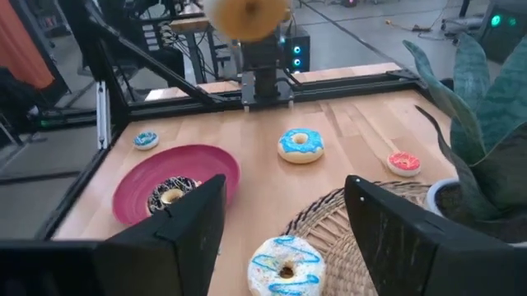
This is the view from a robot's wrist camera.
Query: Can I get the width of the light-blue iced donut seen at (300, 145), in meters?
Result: Somewhere near 0.082 meters.
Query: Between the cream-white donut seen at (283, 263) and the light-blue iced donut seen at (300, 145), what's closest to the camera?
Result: Should be the cream-white donut.
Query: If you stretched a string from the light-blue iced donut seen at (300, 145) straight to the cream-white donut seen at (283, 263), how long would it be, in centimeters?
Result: Straight line: 22.5 centimeters.
